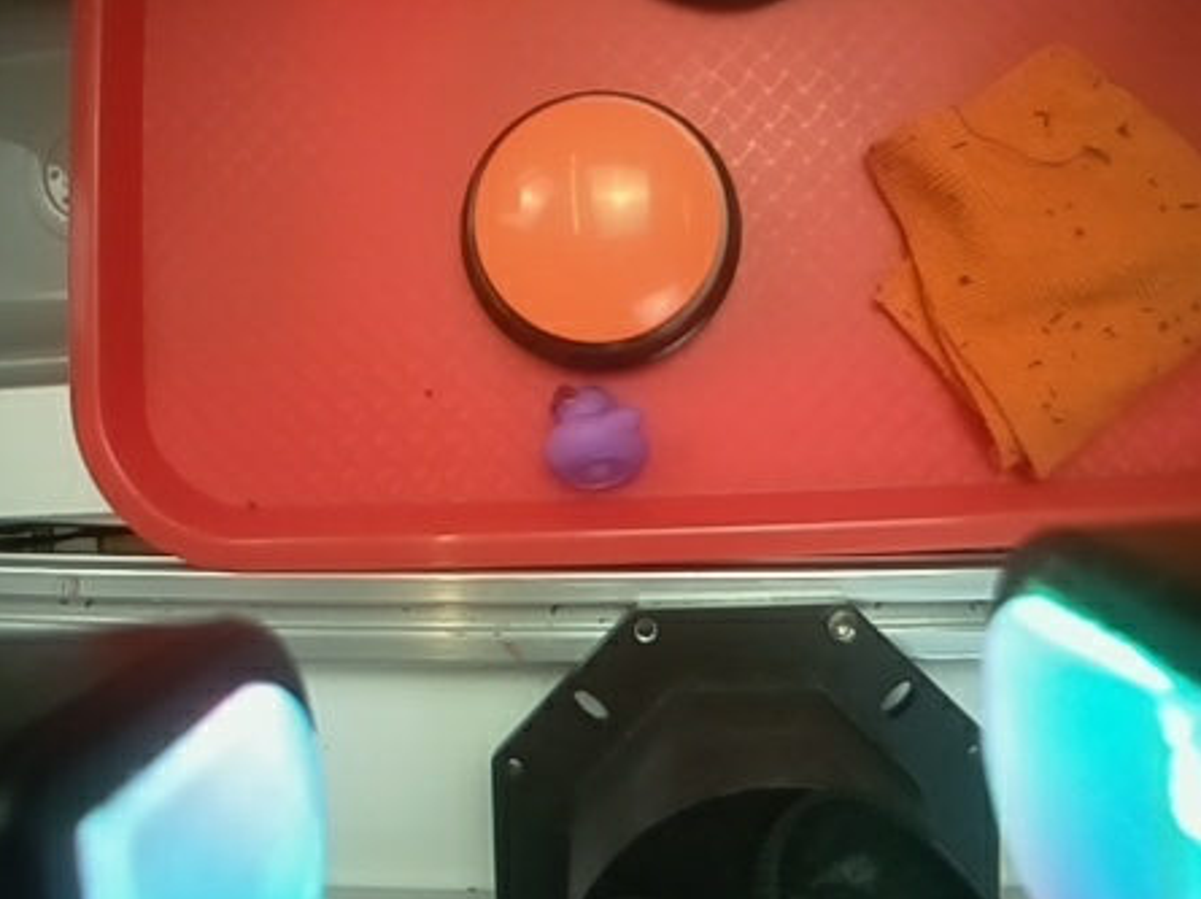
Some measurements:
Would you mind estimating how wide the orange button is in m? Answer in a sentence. From the image, the width of the orange button is estimated at 0.080 metres.
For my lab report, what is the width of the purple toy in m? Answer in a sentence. The physical width of the purple toy comes out to 0.029 metres.
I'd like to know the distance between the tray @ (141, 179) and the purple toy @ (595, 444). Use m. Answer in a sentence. As the crow flies, the tray to the purple toy is 0.172 metres.
